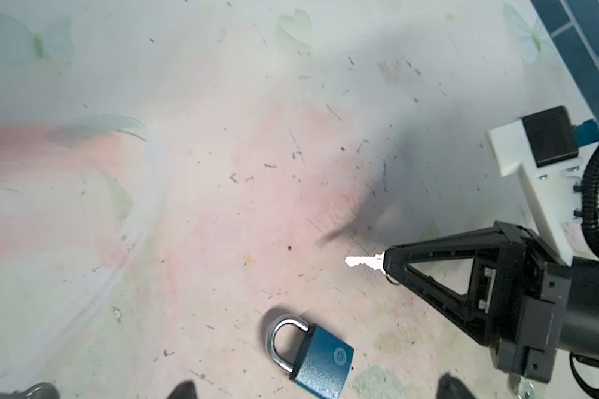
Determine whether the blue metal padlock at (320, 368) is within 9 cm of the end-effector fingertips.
no
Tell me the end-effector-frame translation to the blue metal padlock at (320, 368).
right: 0.6 cm, down: 14.7 cm, forward: 12.2 cm
